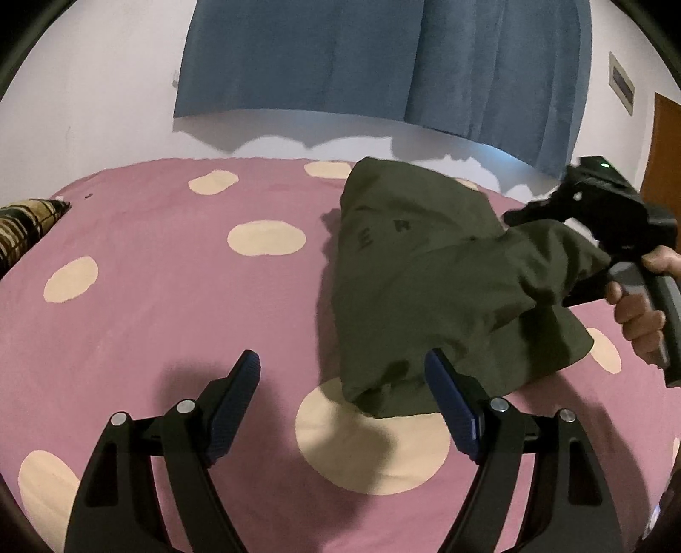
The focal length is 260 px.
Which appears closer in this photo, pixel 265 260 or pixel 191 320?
pixel 191 320

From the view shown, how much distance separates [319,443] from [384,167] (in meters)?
0.254

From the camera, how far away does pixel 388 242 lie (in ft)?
0.653

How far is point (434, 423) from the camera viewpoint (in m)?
0.163

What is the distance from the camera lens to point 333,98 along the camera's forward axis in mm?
579

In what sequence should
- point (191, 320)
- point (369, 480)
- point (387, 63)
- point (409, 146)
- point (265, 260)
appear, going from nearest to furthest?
1. point (369, 480)
2. point (191, 320)
3. point (265, 260)
4. point (387, 63)
5. point (409, 146)

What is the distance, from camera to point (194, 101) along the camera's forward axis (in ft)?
1.701

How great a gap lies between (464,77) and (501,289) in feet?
2.585

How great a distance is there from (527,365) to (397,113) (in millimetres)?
744

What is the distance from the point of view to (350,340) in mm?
161

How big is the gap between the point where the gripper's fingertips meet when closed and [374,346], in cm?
2.6

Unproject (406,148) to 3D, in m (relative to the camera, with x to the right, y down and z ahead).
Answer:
(0.214, -0.451, 0.778)

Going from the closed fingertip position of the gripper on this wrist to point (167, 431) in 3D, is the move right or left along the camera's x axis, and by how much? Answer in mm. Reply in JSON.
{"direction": "left", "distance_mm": 50}

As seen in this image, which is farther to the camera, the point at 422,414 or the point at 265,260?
the point at 265,260

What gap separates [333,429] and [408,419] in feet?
0.181

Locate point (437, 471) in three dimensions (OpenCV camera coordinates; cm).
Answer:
(6.4, 13.0, 13.3)

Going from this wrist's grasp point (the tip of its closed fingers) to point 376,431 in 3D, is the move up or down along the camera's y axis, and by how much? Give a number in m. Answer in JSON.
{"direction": "down", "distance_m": 0.067}

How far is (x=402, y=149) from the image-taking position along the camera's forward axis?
780mm

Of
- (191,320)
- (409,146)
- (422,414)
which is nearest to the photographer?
(422,414)

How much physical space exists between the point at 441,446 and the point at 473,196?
0.232 meters

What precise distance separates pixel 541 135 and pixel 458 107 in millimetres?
372

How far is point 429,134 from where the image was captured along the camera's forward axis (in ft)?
2.451

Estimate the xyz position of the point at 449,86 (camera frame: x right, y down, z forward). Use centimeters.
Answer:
(31.1, -57.1, 55.2)

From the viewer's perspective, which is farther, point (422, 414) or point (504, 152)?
point (504, 152)

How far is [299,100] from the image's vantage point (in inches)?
22.39

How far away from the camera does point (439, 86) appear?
0.554 meters

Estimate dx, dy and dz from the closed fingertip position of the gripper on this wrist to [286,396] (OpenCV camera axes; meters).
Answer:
(-0.040, 0.048, 0.040)
